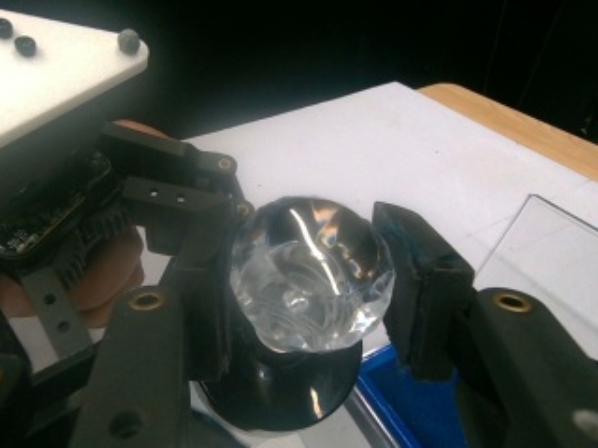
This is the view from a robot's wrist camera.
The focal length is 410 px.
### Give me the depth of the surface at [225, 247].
Depth: 86 mm.

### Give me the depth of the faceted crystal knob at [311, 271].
Depth: 89 mm.

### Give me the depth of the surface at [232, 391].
Depth: 103 mm.

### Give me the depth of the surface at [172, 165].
Depth: 158 mm.

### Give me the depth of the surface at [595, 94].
Depth: 1402 mm.

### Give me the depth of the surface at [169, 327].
Depth: 63 mm.

